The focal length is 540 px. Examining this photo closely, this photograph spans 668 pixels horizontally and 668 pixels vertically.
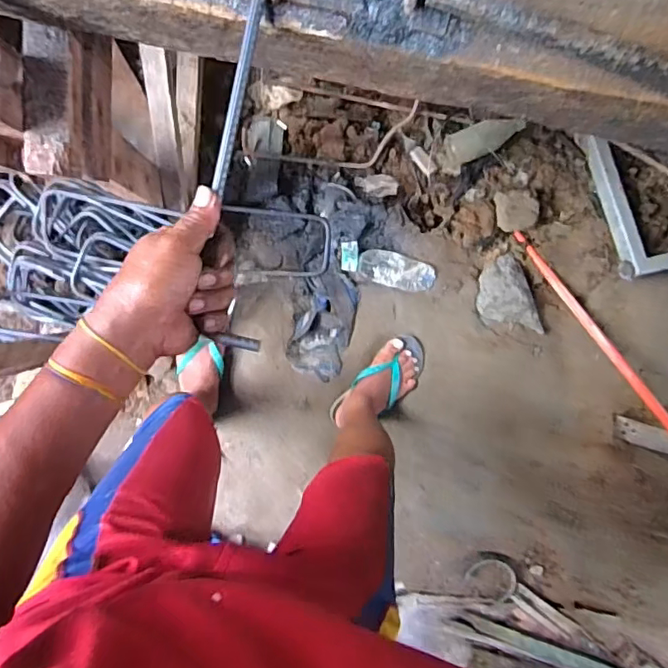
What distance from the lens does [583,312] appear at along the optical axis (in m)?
1.183

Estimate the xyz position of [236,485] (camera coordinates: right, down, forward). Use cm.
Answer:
(-23.1, 35.8, 128.6)

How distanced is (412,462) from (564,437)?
1.110 ft

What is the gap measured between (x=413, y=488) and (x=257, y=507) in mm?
371

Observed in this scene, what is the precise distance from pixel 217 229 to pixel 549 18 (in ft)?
0.931

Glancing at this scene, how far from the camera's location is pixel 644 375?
1.215m

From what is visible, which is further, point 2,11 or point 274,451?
point 274,451

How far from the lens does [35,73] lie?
530 millimetres

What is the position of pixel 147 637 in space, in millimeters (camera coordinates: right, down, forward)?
(-112, 183, 326)

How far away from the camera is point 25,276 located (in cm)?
109.1

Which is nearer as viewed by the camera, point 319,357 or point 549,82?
point 549,82

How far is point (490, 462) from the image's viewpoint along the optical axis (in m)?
1.241

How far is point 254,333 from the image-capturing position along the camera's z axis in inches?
47.29

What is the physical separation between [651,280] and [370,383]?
25.75 inches

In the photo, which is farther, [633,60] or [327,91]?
[327,91]

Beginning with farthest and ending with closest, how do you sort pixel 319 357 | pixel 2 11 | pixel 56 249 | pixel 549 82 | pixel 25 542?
pixel 319 357 > pixel 56 249 > pixel 2 11 > pixel 549 82 > pixel 25 542

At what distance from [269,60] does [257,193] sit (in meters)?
0.771

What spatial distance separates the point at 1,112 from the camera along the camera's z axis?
497 mm

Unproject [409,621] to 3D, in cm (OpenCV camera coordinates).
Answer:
(17.9, 67.8, 128.2)

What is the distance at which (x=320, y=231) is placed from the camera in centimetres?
123.5

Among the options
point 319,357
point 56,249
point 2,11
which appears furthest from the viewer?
point 319,357

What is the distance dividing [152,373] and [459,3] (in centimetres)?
105.0

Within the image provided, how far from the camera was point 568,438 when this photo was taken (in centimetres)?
118.9
